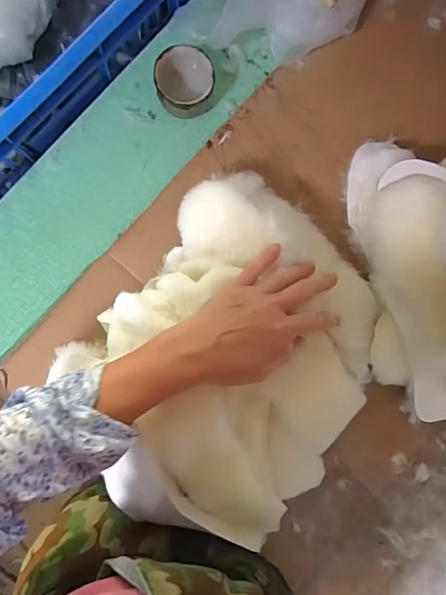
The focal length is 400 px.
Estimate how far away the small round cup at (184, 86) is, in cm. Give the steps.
Edges: (184, 44), (184, 118)
Actual size ≈ 8.2 cm
Size in the image = 118 − 44 = 74 px
Distance from the camera = focal length × actual size / size in the image = 400 × 8.2 / 74 = 44.3 cm
